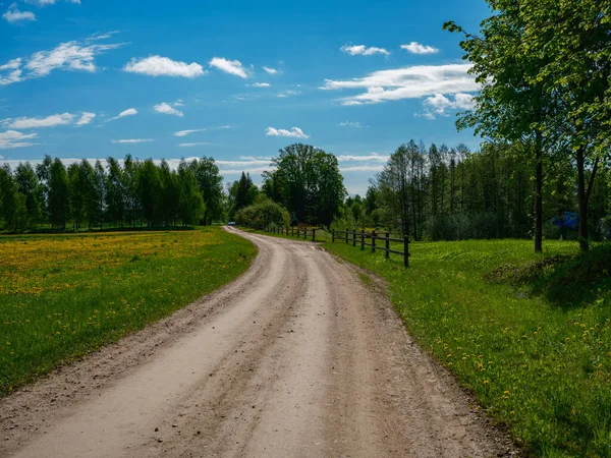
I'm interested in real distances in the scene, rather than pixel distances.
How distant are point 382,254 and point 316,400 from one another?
19.9m

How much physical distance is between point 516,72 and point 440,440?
13.9m

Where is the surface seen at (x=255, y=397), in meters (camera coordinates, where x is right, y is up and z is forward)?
(-0.75, -2.52, 5.84)

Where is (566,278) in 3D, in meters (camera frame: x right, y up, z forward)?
(7.96, -1.51, 11.89)

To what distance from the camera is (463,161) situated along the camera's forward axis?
65062mm

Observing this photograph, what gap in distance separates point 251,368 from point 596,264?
1062cm

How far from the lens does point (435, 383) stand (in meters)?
6.39

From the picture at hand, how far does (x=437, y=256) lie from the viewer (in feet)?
76.7

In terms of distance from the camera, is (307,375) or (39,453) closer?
(39,453)

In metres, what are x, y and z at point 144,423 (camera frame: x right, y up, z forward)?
(-2.11, -2.55, 5.10)

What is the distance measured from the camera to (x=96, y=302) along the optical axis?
12.0 meters

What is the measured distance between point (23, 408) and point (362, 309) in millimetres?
8420

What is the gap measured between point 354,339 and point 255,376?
2.92 metres

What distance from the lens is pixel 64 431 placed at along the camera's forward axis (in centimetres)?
495

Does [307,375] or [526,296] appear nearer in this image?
[307,375]

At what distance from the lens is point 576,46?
987 centimetres

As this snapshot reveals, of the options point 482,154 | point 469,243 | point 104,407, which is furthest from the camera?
point 482,154

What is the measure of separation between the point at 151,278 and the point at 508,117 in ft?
52.6

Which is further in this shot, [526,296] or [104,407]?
[526,296]

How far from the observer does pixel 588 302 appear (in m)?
9.77

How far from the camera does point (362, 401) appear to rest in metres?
5.73

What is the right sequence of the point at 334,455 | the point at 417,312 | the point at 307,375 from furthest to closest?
the point at 417,312 → the point at 307,375 → the point at 334,455

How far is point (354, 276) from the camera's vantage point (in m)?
18.3
